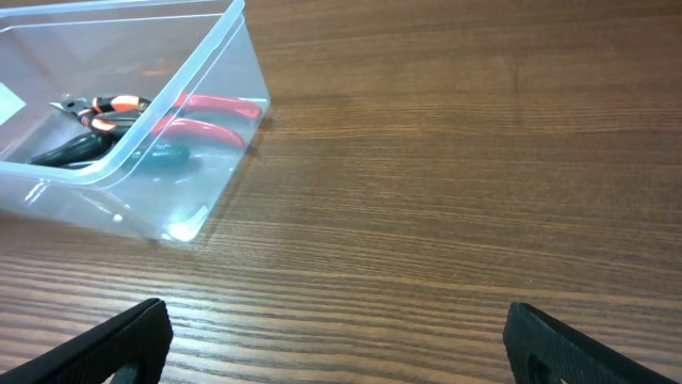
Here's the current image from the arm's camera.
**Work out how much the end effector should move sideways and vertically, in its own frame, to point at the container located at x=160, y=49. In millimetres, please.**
It's 176 millimetres left and 57 millimetres up.

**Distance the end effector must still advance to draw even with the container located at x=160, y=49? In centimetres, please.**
29.0 centimetres.

